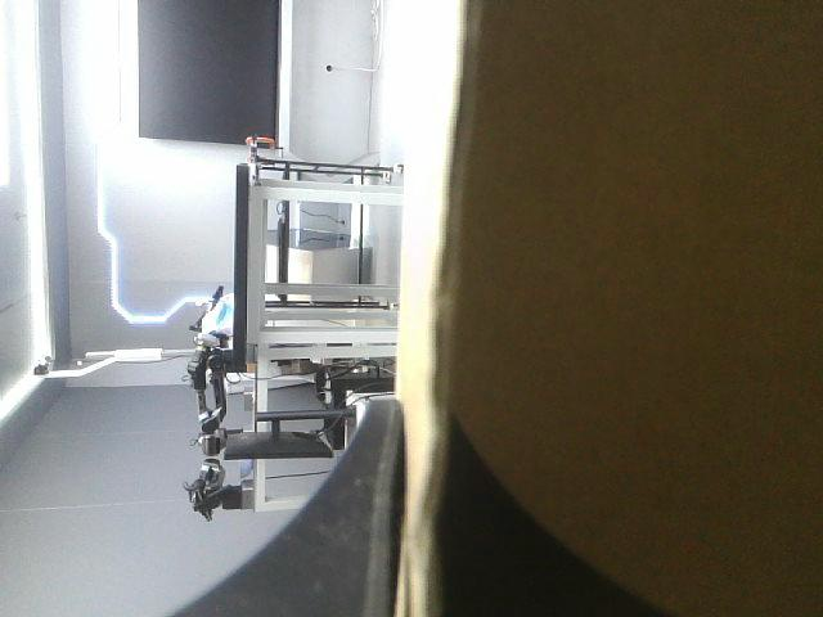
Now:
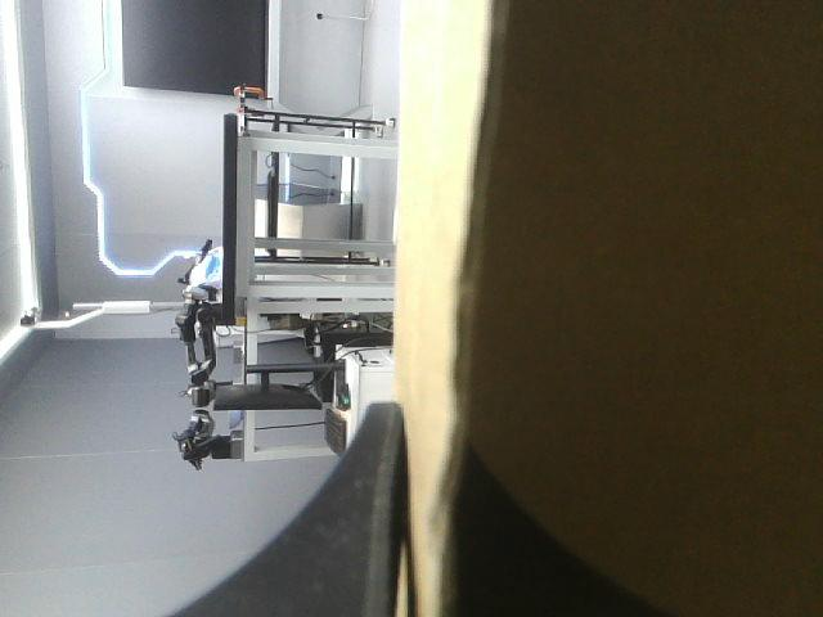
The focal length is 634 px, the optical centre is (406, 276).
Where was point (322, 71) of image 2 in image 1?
[331, 120]
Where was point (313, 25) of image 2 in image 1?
[322, 76]
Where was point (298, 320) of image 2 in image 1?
[309, 365]
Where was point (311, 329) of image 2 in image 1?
[322, 375]
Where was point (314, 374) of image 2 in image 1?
[325, 421]
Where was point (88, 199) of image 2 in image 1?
[102, 248]
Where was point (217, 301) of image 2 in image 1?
[228, 347]
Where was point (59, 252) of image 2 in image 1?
[73, 301]
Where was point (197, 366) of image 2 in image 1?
[208, 414]
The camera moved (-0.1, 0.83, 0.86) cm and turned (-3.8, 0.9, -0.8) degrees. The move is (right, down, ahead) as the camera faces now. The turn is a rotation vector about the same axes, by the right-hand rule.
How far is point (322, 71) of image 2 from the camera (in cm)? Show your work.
In image 1: (331, 120)
Lens distortion: small
Without the rotation = (331, 120) rotated by (3.8, -0.9, 0.8) degrees = (322, 73)
Shift in y = 73 - 71 = 2 px, too small to triangulate
Estimated depth ~ 532.6 cm
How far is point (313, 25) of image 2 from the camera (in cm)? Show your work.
In image 1: (322, 76)
Lens distortion: small
Without the rotation = (322, 76) rotated by (3.8, -0.9, 0.8) degrees = (313, 27)
Shift in y = 27 - 25 = 2 px, too small to triangulate
Estimated depth ~ 522.9 cm
